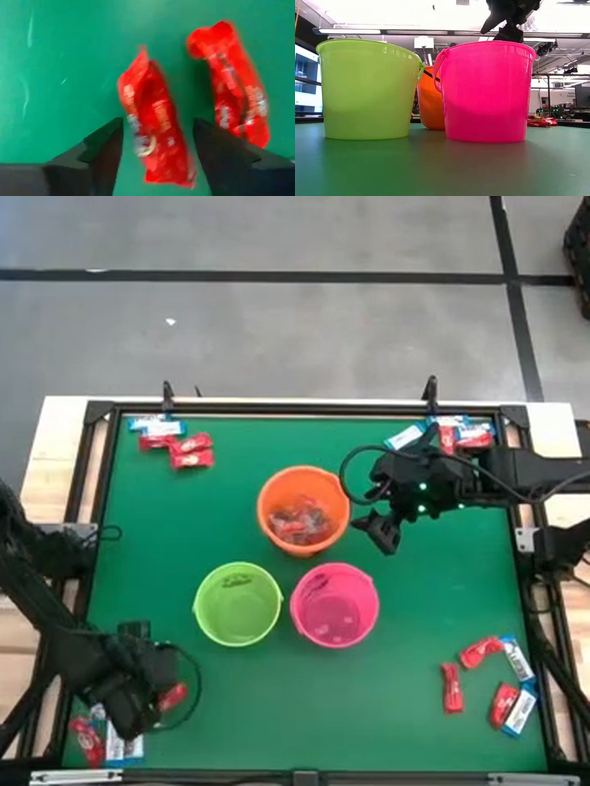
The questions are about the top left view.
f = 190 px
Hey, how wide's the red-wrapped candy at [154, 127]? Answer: Close to 24mm.
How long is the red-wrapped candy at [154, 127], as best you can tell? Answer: Probably 69mm.
